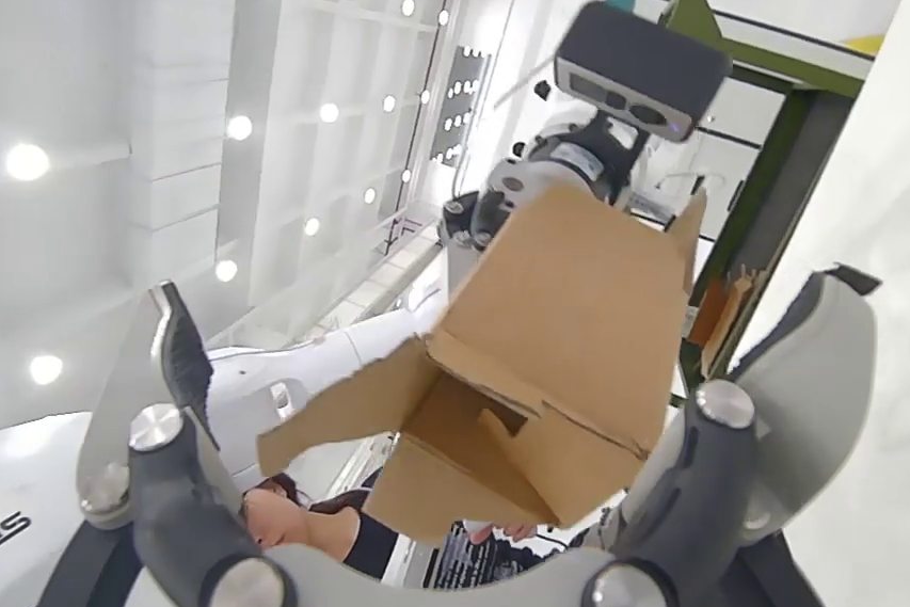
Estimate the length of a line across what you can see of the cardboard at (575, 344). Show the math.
Physical span ≈ 19.6 cm
Opposite edges: (378, 519), (697, 237)
Apparent span = sqrt((697 - 378)^2 + (519 - 237)^2) = 426 px
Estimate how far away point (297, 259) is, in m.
5.305
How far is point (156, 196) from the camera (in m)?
3.881
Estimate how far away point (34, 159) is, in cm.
320.4
